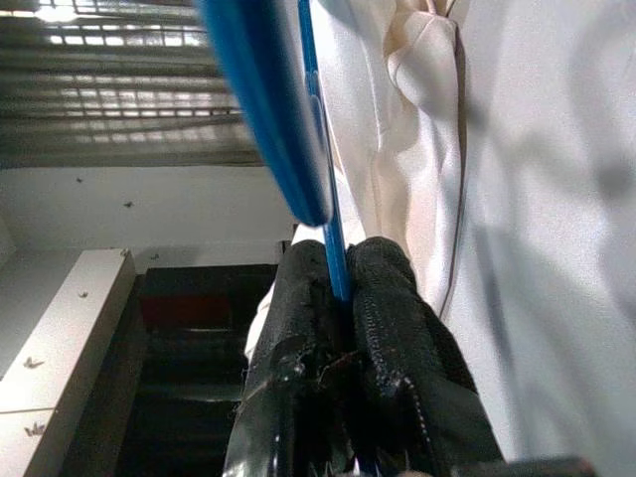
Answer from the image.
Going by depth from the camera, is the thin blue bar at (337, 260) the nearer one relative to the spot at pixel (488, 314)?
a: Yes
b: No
a

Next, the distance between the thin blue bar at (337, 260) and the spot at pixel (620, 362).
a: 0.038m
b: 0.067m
b

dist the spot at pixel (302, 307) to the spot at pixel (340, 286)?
0.008m.

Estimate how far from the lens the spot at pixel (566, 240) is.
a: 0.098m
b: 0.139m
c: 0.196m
a

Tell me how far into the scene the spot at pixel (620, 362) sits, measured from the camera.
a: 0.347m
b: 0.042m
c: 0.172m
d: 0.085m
d

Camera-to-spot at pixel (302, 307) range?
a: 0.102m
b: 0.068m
b

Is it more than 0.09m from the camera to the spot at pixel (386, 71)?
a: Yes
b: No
a

